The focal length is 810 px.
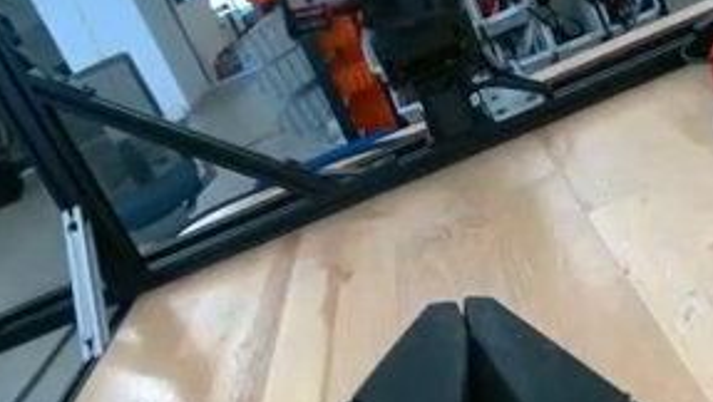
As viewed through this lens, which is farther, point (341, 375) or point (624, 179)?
point (624, 179)

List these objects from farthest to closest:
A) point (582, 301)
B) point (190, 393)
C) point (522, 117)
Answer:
1. point (522, 117)
2. point (190, 393)
3. point (582, 301)

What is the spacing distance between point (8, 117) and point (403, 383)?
753 mm

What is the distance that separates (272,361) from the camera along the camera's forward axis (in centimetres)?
55.5

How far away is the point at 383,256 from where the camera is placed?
631 millimetres

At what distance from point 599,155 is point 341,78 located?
7.624 ft

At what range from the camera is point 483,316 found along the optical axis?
9.9 cm

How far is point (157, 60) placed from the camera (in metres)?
5.109

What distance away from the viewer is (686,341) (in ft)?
1.245

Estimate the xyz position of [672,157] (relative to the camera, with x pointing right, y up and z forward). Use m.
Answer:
(0.225, 0.031, 0.563)

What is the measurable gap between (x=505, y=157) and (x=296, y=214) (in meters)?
0.210

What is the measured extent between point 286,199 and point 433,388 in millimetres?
744

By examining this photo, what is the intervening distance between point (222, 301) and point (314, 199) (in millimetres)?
140

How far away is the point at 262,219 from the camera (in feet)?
2.608

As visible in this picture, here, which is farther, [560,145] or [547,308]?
[560,145]

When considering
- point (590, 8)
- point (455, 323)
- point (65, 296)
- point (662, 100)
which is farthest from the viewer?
point (590, 8)

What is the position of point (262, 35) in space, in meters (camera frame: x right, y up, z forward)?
(-0.365, 0.641, 3.127)

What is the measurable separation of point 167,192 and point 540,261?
3.193 metres

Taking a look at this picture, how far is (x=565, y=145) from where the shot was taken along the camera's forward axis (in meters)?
0.682

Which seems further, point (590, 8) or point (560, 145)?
point (590, 8)

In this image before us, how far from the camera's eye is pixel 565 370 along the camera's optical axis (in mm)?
80

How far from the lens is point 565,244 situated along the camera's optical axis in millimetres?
521

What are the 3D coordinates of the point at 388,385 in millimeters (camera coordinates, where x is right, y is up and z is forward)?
(3, -18, 78)
